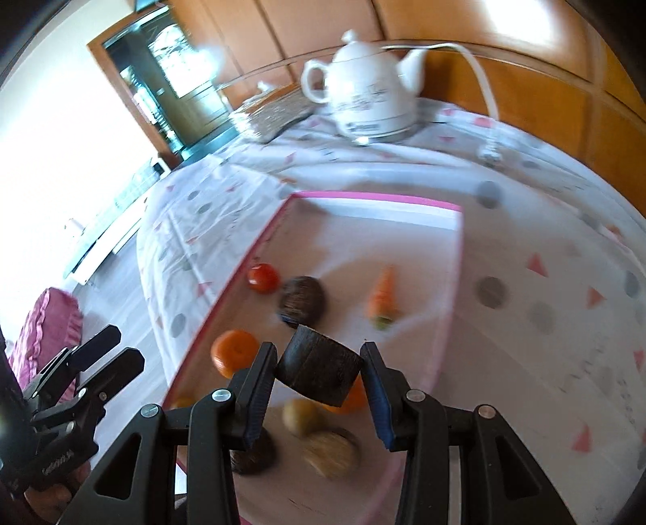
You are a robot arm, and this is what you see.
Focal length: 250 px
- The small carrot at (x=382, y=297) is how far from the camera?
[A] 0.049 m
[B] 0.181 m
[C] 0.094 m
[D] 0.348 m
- B
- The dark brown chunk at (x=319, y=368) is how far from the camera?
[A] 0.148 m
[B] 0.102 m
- B
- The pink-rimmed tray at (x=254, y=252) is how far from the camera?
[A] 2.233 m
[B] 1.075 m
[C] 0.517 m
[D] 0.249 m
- D
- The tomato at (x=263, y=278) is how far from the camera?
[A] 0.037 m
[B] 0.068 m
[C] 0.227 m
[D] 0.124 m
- C
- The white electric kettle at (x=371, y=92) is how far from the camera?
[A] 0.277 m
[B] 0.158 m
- A
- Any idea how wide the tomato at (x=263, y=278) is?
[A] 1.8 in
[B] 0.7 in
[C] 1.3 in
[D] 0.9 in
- C
